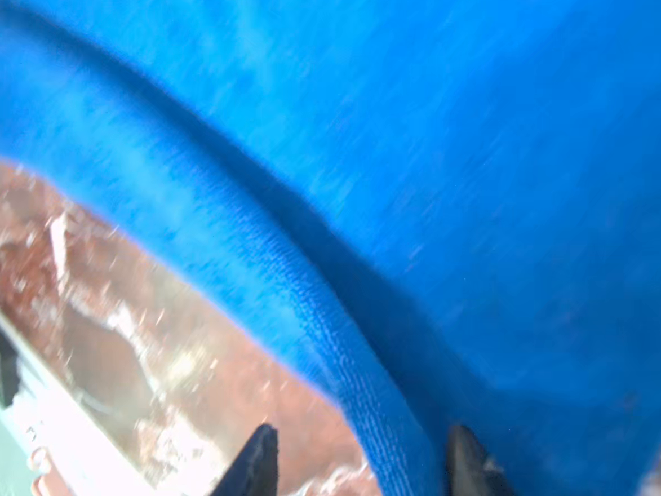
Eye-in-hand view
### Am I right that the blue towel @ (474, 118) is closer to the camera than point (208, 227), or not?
Yes.

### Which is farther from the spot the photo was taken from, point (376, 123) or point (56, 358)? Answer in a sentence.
Of point (376, 123) and point (56, 358), the more distant from the viewpoint is point (56, 358).

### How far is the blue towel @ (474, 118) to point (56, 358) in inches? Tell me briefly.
Straight-line distance, the blue towel @ (474, 118) to point (56, 358): 11.8 inches.

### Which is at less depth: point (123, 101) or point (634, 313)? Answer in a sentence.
Measured from the camera, the closer of point (123, 101) and point (634, 313) is point (634, 313).

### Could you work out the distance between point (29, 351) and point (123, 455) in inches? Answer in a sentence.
Between point (29, 351) and point (123, 455), the distance is 4.1 inches.

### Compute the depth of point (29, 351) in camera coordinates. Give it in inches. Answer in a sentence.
The estimated depth of point (29, 351) from the camera is 11.5 inches.

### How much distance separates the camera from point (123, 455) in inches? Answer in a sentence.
The distance from the camera to point (123, 455) is 10.2 inches.

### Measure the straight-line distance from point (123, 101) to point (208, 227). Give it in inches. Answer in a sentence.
Going straight from point (123, 101) to point (208, 227) covers 1.8 inches.

